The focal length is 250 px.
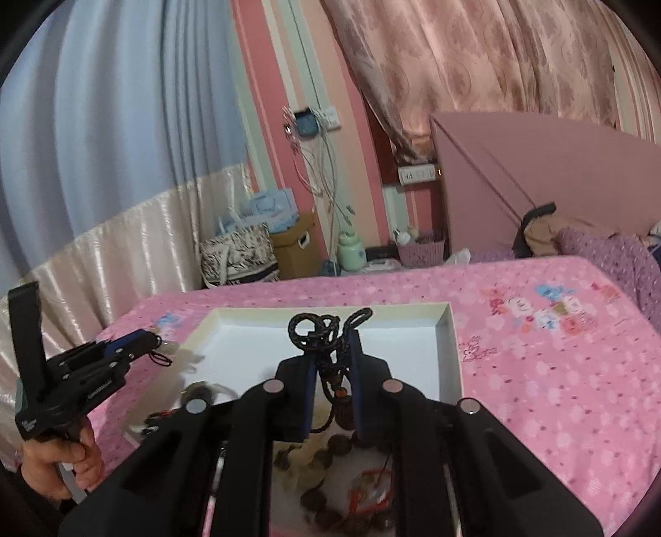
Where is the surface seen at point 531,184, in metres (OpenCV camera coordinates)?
(0.747, -0.323, 0.693)

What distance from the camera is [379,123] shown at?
0.84m

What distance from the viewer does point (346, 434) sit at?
17.3cm

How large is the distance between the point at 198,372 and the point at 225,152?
0.96m

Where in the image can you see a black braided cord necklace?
(325, 328)

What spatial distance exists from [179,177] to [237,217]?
16.63 inches

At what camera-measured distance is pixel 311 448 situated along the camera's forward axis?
0.16 metres

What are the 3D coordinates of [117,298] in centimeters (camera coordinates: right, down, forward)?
(-55.6, 7.1, 49.2)

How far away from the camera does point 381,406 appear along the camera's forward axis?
0.07m

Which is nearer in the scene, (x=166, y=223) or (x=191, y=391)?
(x=191, y=391)

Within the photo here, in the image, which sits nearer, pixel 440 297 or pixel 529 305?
pixel 529 305

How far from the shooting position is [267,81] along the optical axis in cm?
82.7

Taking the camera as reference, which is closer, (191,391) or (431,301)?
(191,391)

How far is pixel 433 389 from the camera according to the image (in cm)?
20.2

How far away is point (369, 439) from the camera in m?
0.07

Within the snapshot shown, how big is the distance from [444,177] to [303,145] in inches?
22.25

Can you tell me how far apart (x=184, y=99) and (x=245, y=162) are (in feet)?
1.53

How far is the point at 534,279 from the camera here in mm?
275
